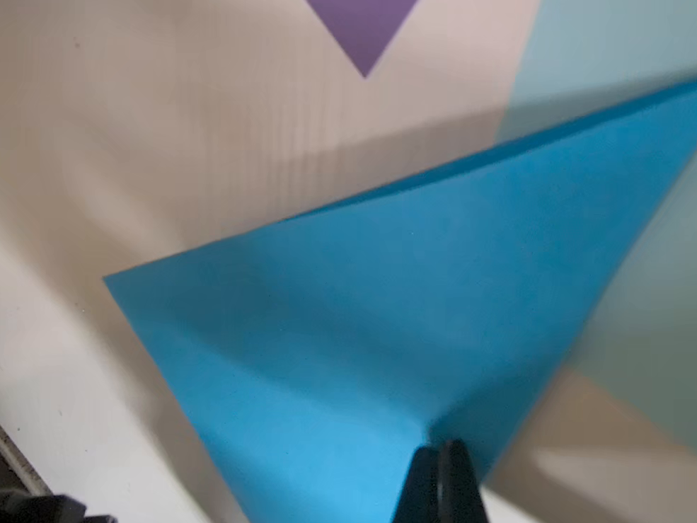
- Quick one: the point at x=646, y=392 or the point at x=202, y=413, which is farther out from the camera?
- I think the point at x=202, y=413.
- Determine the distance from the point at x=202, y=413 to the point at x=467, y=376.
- My estimate is 10 centimetres.
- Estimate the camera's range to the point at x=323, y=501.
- 14 centimetres or so.
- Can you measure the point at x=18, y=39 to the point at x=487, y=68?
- About 15 centimetres.
